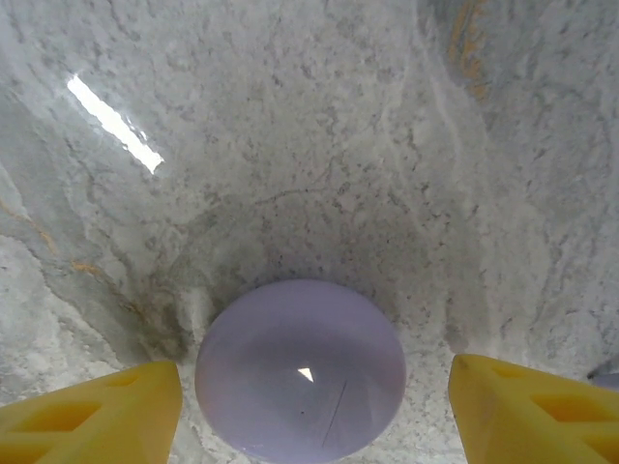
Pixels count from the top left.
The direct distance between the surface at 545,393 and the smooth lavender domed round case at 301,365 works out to 47 millimeters.
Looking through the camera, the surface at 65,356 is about 98 millimeters away.
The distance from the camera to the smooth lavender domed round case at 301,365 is 74 millimeters.
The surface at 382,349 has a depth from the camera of 77 millimeters.
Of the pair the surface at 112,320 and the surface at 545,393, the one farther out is the surface at 112,320.
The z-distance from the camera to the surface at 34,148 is 76 millimeters.
